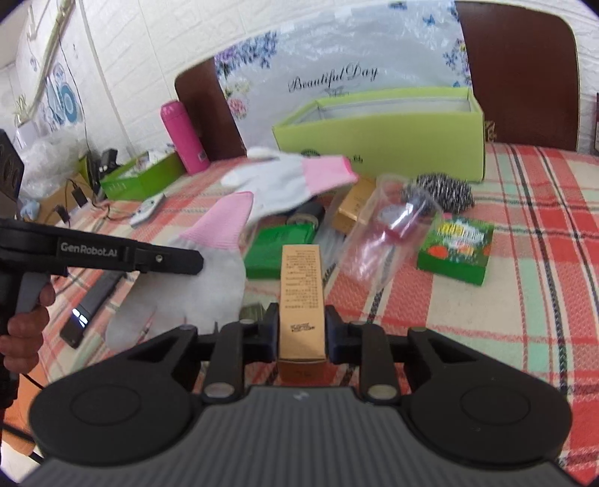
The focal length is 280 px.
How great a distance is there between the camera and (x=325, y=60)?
411mm

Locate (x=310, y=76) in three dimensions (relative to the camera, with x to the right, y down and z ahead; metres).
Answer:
(0.019, -0.301, 0.442)

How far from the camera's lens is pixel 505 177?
280 mm

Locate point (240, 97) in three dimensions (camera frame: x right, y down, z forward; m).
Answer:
(-0.127, -0.307, 0.527)

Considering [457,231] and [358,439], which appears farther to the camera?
[457,231]

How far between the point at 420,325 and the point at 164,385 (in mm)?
178

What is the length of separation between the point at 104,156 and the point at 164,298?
35.16 inches

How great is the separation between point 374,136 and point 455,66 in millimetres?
212

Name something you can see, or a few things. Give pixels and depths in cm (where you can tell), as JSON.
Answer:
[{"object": "green printed box", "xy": [455, 249], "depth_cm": 20.2}, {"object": "steel scourer", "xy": [440, 191], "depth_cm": 24.6}, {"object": "open lime-green box", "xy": [378, 139], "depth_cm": 31.2}, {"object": "tall gold carton", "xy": [301, 296], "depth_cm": 13.1}, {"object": "tabletop", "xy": [524, 300], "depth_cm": 16.2}, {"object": "clear plastic cup", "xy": [382, 236]}]

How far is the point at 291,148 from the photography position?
0.378 meters

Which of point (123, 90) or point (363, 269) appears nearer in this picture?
point (363, 269)

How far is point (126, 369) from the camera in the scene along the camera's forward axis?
0.184 feet

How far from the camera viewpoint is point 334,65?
1.349ft

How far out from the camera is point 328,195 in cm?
31.9

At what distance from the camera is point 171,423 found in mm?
42

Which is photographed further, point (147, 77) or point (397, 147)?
point (147, 77)

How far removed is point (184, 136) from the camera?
0.598 meters

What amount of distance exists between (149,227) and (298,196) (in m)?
0.316
